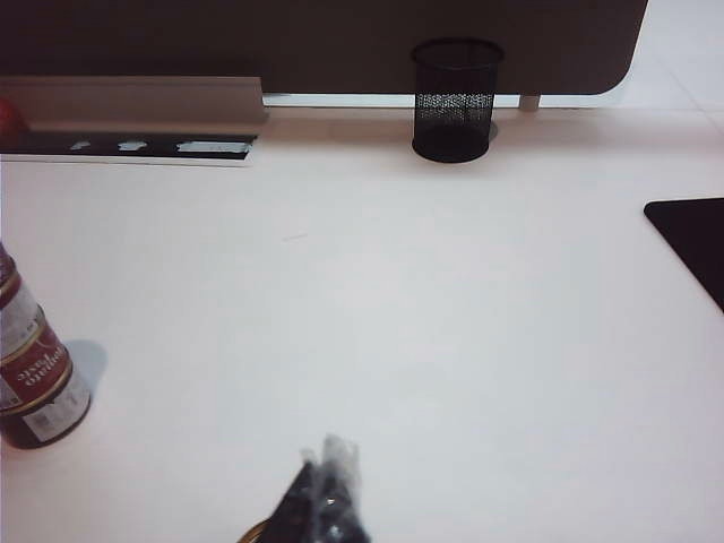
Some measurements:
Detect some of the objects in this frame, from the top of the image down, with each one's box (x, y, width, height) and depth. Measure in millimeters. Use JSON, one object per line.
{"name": "black monitor", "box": [0, 0, 647, 95], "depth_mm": 575}
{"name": "black mesh pen holder", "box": [412, 37, 91, 126], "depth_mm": 489}
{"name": "red round object", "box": [0, 97, 28, 48], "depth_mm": 623}
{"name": "black mat", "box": [645, 198, 79, 113], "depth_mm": 439}

